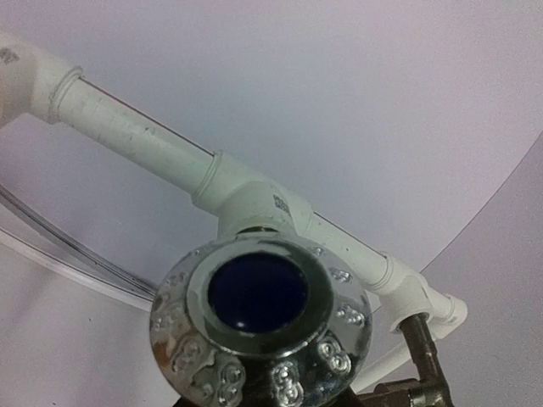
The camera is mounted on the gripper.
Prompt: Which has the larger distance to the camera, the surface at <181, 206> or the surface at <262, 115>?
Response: I think the surface at <181, 206>.

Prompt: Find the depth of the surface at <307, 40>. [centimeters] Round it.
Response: I'd say 35 cm.

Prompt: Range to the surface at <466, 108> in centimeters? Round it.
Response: It's 38 cm away.

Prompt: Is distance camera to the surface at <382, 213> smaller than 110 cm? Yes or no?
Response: yes

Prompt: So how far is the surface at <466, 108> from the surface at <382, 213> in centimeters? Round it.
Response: About 23 cm apart.

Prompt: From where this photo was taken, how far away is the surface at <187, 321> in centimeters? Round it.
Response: Somewhere near 7 cm.

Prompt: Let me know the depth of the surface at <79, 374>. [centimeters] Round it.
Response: Roughly 31 cm.

